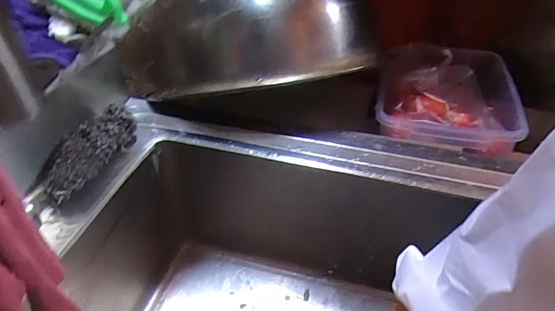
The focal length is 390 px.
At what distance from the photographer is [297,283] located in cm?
66.6

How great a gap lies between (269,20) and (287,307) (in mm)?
453

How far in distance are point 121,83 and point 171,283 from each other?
0.343 metres

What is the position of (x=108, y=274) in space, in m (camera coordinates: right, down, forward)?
(-0.262, 0.184, 0.605)

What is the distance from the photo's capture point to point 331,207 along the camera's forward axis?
0.566m

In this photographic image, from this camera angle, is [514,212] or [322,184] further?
[322,184]

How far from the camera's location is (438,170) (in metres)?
0.506

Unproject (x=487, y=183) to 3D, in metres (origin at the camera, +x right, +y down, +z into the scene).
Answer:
(0.261, 0.035, 0.486)

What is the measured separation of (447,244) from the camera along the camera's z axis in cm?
30.9

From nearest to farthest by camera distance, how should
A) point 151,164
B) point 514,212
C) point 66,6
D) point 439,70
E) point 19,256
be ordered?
point 19,256 < point 514,212 < point 66,6 < point 151,164 < point 439,70

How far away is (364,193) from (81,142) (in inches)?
14.58

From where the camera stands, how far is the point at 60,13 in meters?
0.405

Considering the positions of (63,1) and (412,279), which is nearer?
(412,279)

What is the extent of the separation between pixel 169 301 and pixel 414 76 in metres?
0.558

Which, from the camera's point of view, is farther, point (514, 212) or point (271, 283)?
point (271, 283)

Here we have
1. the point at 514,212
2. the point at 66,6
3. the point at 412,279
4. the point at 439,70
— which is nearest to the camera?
the point at 514,212

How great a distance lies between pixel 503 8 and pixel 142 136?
3.717ft

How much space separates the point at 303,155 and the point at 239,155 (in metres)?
0.091

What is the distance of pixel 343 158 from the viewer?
0.534m

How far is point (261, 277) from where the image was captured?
670 mm

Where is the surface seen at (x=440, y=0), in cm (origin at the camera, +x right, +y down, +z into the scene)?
(43.3, -41.1, 103.5)

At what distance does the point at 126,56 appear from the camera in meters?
0.762

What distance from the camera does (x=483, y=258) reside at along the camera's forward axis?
0.278 m
